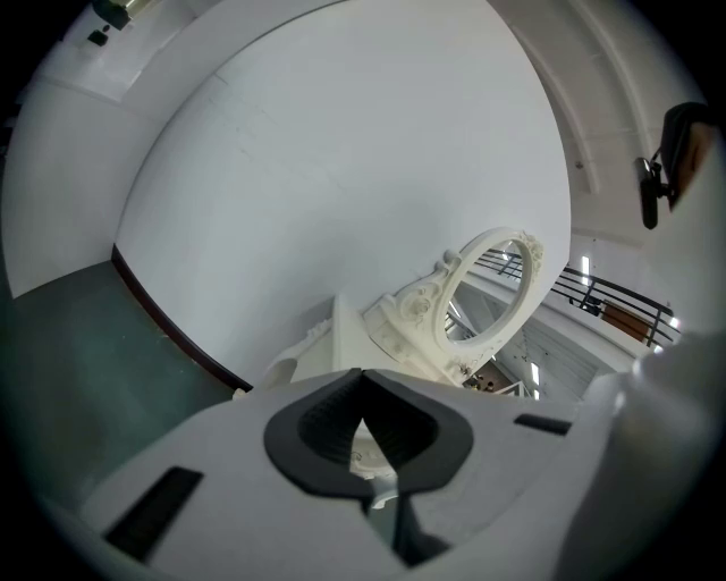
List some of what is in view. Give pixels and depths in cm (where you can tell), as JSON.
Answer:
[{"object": "oval mirror", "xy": [489, 291]}, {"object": "plain white wall", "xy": [339, 148], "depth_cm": 44.1}]

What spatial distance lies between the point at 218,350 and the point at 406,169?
1.039 metres

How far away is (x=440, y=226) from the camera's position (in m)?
0.575

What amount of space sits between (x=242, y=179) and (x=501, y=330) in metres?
1.320

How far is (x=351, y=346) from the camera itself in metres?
0.377

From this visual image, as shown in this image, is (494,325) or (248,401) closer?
(248,401)

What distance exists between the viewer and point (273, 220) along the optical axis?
0.487m

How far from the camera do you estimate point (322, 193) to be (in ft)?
1.588

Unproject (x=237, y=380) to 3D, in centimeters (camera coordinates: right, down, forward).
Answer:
(-61.2, 45.8, 66.1)

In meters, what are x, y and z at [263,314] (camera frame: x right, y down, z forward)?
(-0.373, 0.104, 0.584)

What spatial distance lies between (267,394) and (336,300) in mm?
497

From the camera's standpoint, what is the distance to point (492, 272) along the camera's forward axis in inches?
114.99

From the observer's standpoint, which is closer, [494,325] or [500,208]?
[500,208]

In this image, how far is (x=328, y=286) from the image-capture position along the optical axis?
0.589 meters

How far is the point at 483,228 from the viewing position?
0.603m

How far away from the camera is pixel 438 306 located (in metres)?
0.633

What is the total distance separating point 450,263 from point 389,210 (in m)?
0.299

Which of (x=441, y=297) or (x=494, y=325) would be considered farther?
(x=494, y=325)
